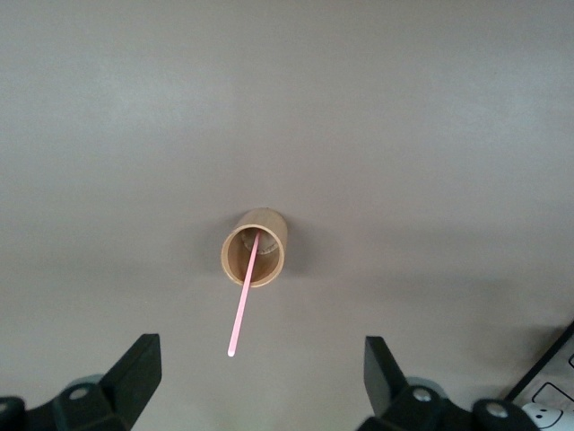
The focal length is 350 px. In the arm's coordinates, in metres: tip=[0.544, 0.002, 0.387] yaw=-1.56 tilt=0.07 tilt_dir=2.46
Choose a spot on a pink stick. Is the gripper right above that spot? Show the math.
Pink stick: pixel (256, 242)
Where the gripper would land: (290, 213)
Offset right in the picture ≈ -0.047 m
Offset up in the picture ≈ -0.030 m
Picture right, in the arm's axes = (cos(yaw), sin(yaw)) = (cos(-1.56), sin(-1.56)) = (0.011, -1.000)
Picture up, in the arm's axes = (-sin(yaw), cos(yaw)) = (1.000, 0.011)
Move = offset right · picture right + offset up · picture up = -0.047 · (0.011, -1.000) + (-0.030) · (1.000, 0.011) = (-0.031, 0.047) m
New position = tip + move = (0.544, 0.002) + (-0.031, 0.047) = (0.513, 0.049) m
Length of the move = √((-0.031)² + 0.047²) = 0.056 m
Lined up (within 0.02 m)? 0.056 ≥ 0.02, so no
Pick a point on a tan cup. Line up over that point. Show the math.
Tan cup: pixel (238, 246)
Where the gripper would land: (290, 213)
Offset right in the picture ≈ -0.074 m
Offset up in the picture ≈ -0.039 m
Picture right, in the arm's axes = (cos(yaw), sin(yaw)) = (cos(-1.56), sin(-1.56)) = (0.011, -1.000)
Picture up, in the arm's axes = (-sin(yaw), cos(yaw)) = (1.000, 0.011)
Move = offset right · picture right + offset up · picture up = -0.074 · (0.011, -1.000) + (-0.039) · (1.000, 0.011) = (-0.040, 0.074) m
New position = tip + move = (0.544, 0.002) + (-0.040, 0.074) = (0.504, 0.076) m
Length of the move = √((-0.040)² + 0.074²) = 0.084 m
Lined up to begin with (within 0.02 m)? 0.084 ≥ 0.02, so no
